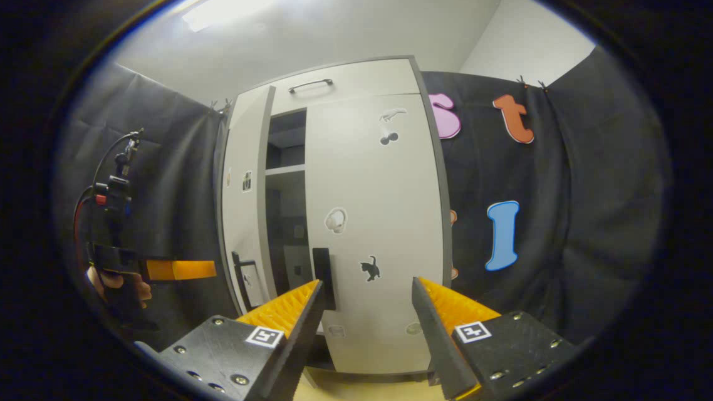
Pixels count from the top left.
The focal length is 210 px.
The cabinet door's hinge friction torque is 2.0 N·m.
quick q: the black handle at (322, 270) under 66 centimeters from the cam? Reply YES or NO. YES.
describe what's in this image A gripper with orange fingertips faces a tall pale cabinet with a door ajar, with dark curtains around it and colourful letters hung on the right.
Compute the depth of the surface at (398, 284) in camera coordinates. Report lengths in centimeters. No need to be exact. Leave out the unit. 33
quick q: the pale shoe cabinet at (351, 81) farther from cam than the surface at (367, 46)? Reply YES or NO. NO.
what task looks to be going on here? Opening or closing a cabinet door
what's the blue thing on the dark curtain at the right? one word Letter
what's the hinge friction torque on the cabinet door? The hinge friction torque is 2.0 N·m.
